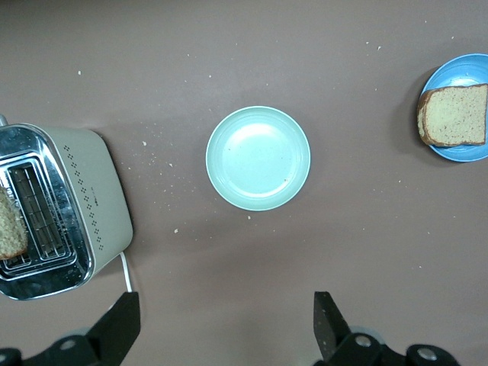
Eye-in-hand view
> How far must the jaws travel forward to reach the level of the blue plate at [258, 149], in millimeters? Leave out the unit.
420
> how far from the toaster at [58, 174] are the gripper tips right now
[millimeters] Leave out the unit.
354
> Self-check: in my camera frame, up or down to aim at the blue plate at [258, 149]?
up
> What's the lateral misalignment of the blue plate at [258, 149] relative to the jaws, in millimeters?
right by 32
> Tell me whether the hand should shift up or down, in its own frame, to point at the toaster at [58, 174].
up
